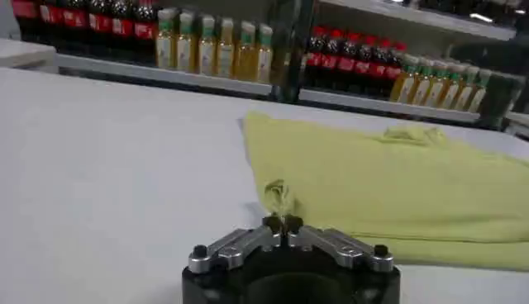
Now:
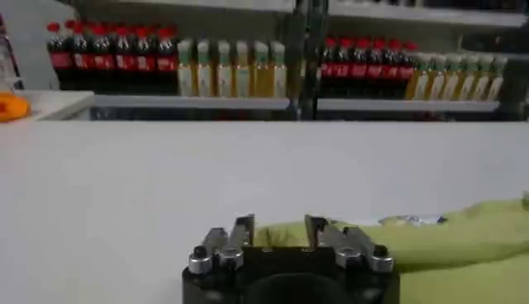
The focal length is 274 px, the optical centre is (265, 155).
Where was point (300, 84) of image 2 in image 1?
[284, 71]
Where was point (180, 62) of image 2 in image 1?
[160, 30]
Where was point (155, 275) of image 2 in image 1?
[37, 241]
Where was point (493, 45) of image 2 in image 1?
[480, 57]
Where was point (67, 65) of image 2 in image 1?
[31, 16]
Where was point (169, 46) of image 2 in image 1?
[148, 12]
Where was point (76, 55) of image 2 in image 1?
[42, 7]
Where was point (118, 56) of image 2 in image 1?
[91, 14]
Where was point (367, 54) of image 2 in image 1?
[356, 48]
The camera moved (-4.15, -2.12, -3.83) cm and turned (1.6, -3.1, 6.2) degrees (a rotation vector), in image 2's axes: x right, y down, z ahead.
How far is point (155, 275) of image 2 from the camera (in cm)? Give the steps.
Match in image 1: (37, 241)
Lens distortion: small
Corrected for the turn = (37, 241) rotated by (-1.6, 3.1, -6.2) degrees = (69, 268)
Shift in x = 69 − 155 = -86 px
Pixels from centre = 69 − 265 = -196 px
Depth = (focal length × move right − pixels from centre × move ahead) / shift = (274 × (-4.15) − (-196) × (-3.83)) / (-86) = (-1137.1 − 750.68) / (-86) = -1887.78 / (-86) = 22.0 cm
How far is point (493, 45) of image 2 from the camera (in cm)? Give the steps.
Match in image 1: (480, 57)
Lens distortion: small
Corrected for the turn = (480, 57) rotated by (-1.6, 3.1, -6.2) degrees = (490, 37)
Shift in y = 37 − 45 = -8 px, too small to triangulate
Estimated depth ≈ 129.1 cm
